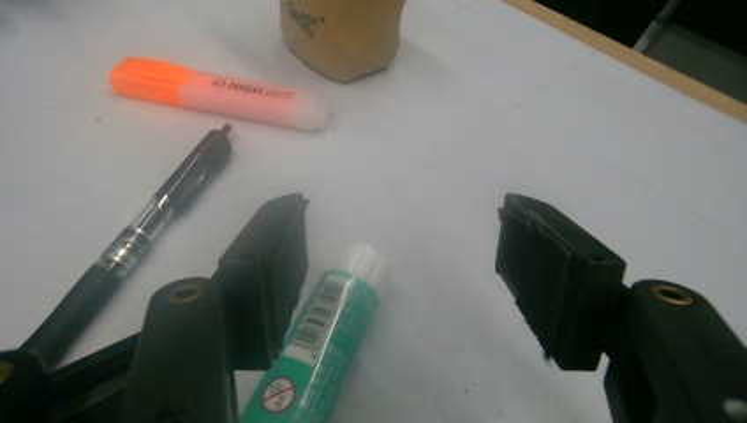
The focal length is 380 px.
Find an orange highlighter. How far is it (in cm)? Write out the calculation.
Position in the image: (154, 80)
Edge pixels: (112, 71), (328, 115)
Span in pixels = sqrt((328 - 112)^2 + (115 - 71)^2) = 220 px
Physical span: about 12.1 cm
Distance from the camera = focal length * physical span / span in pixels = 380 * 12.1 / 220 = 20.9 cm
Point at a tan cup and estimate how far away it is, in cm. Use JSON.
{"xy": [340, 32], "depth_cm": 22.8}
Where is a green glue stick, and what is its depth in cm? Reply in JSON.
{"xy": [300, 386], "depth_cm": 11.0}
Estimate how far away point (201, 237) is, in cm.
16.6
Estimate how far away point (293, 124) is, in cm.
21.3
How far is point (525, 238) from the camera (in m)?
0.090
